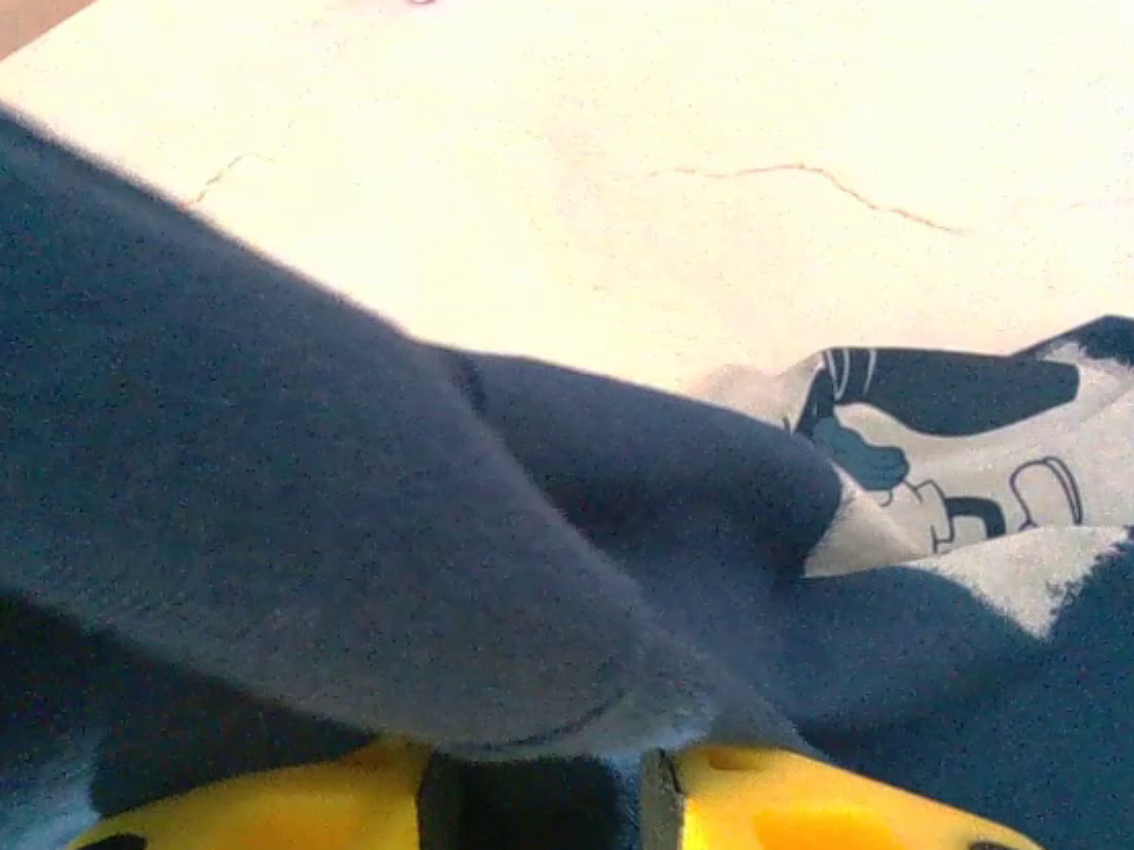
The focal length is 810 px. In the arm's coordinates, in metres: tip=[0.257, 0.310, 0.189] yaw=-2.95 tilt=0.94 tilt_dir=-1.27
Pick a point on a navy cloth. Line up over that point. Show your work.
Navy cloth: pixel (540, 599)
Where the gripper would land: (550, 754)
Gap right in the picture: about 0.004 m
Gap up in the picture: about 0.006 m
Picture right, in the arm's axes = (cos(yaw), sin(yaw)) = (cos(-2.95), sin(-2.95)) = (-0.982, -0.190)
Picture up, in the arm's axes = (-sin(yaw), cos(yaw)) = (0.190, -0.982)
Move = gap right * picture right + gap up * picture up = 0.004 * (-0.982, -0.190) + 0.006 * (0.190, -0.982) = (-0.003, -0.007) m
New position = tip + move = (0.257, 0.310) + (-0.003, -0.007) = (0.254, 0.303) m
Distance to move = sqrt((-0.003)^2 + (-0.007)^2) = 0.008 m
Lined up before the move (within 0.02 m)? 0.008 < 0.02, so yes
